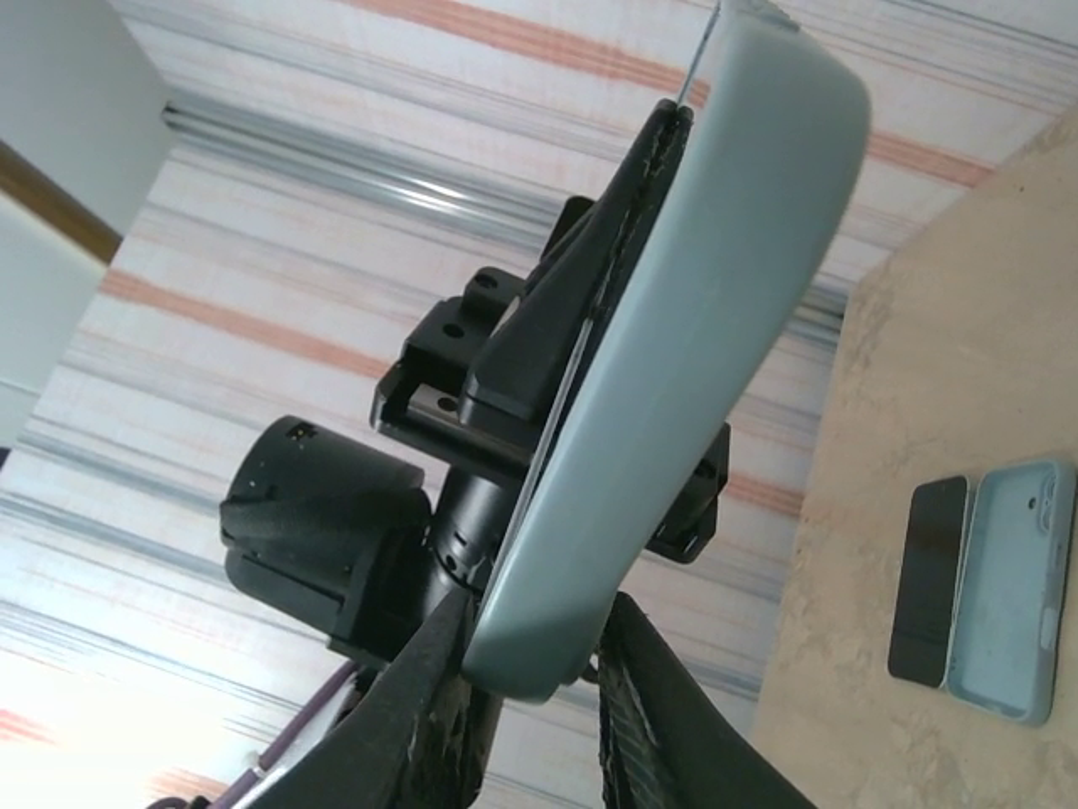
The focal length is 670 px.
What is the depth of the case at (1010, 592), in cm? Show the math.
Real span ≈ 15.2 cm
Endpoints: (996, 713), (1027, 462)
Span in the image = sqrt((1027 - 996)^2 + (713 - 462)^2) = 253 px
Distance from the camera = focal length * real span / span in the image = 670 * 15.2 / 253 = 40.3 cm
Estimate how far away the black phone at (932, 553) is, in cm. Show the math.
Real span ≈ 14.4 cm
Endpoints: (914, 681), (943, 479)
Span in the image = sqrt((943 - 914)^2 + (681 - 479)^2) = 204 px
Distance from the camera = focal length * real span / span in the image = 670 * 14.4 / 204 = 47.3 cm
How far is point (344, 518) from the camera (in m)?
0.260
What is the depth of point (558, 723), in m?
0.764
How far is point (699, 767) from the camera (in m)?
0.052
